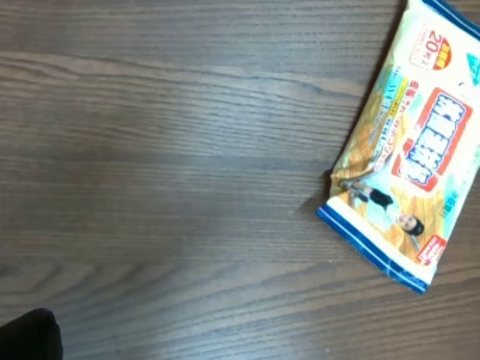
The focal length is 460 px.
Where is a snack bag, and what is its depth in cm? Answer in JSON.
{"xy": [409, 161], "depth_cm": 40.7}
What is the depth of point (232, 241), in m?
0.388
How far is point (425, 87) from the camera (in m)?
0.409
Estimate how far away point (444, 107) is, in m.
0.414
